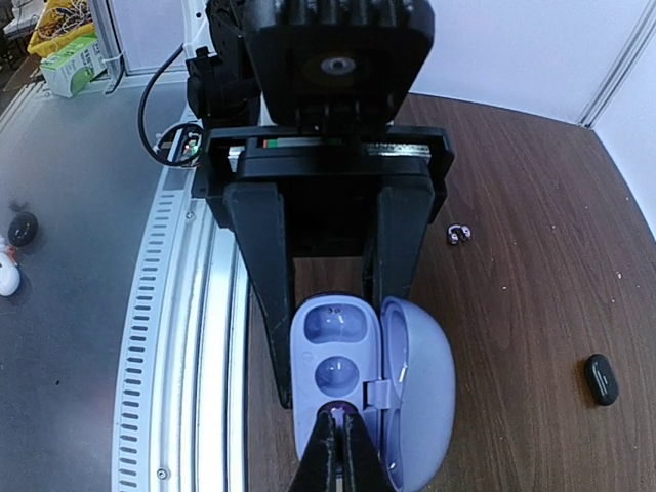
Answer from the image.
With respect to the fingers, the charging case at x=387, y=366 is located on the right.
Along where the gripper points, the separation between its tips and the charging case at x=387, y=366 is 1.3 centimetres.
